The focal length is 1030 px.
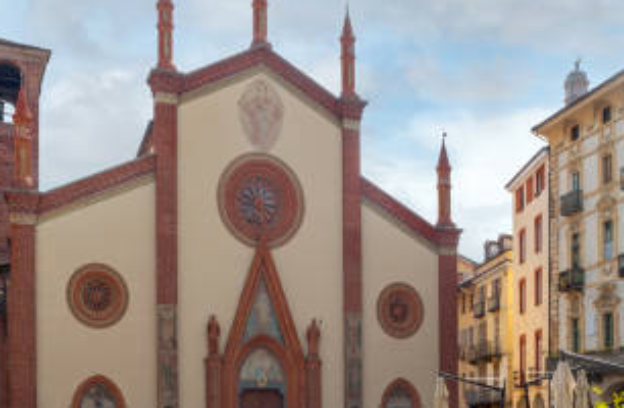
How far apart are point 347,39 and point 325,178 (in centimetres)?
582

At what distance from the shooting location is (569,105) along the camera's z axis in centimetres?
4228

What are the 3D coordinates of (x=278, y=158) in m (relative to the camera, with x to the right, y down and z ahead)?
(-1.31, -1.79, 40.49)

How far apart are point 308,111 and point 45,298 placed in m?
12.6

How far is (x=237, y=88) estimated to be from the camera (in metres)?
40.2

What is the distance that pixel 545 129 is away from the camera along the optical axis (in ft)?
148

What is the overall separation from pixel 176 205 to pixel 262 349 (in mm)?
6314

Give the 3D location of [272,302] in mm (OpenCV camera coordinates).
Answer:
(-1502, 3756, 39333)

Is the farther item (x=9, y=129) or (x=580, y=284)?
(x=9, y=129)

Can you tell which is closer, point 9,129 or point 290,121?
point 290,121

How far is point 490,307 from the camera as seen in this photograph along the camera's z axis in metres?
56.2

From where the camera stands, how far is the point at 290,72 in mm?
41232

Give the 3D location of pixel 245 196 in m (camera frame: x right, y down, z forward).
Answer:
(-2.53, -0.27, 39.76)

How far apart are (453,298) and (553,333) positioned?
5.17 metres

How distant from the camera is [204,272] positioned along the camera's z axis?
38.5 m

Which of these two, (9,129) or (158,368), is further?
(9,129)

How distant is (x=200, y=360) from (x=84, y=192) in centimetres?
734

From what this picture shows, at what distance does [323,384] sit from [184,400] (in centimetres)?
549

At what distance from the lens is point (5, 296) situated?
42045mm

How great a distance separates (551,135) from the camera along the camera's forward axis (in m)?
45.0

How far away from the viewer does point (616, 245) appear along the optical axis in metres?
38.7
